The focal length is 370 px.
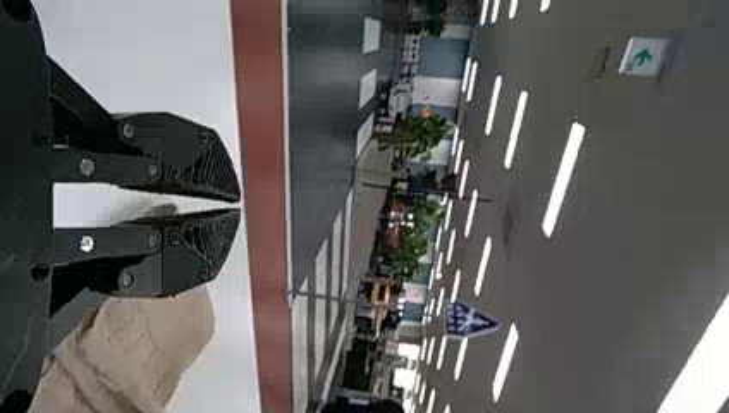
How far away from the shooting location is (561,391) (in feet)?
11.410

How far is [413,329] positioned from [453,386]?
10.934 meters

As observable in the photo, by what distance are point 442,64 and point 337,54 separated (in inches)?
460.67

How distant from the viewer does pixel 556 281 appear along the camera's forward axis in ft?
12.850

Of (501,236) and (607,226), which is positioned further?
(501,236)

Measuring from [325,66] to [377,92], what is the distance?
4.490 m

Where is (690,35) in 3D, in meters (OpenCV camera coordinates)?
(2.061, -1.074, 2.337)

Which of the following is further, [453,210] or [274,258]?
[453,210]

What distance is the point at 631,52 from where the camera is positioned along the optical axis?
8.263 ft

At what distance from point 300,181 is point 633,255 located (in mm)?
2917

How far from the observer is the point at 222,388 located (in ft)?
2.155

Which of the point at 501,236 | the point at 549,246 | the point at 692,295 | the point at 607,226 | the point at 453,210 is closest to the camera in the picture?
the point at 692,295

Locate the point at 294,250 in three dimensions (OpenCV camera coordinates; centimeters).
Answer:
(-73.8, 48.1, 394.4)

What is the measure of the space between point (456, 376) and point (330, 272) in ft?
14.920

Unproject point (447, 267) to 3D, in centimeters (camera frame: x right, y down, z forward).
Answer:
(275.4, 207.5, 1233.4)

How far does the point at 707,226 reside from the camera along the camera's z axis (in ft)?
6.614

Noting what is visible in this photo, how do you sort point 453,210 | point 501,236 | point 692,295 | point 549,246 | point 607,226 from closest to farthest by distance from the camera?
point 692,295
point 607,226
point 549,246
point 501,236
point 453,210

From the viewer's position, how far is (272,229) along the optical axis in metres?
3.335

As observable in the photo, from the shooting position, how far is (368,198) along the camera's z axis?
911.6cm

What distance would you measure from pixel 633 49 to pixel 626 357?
212.7 centimetres

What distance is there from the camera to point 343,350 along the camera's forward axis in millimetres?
8331

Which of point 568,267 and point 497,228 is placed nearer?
point 568,267

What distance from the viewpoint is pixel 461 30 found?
575.12 inches
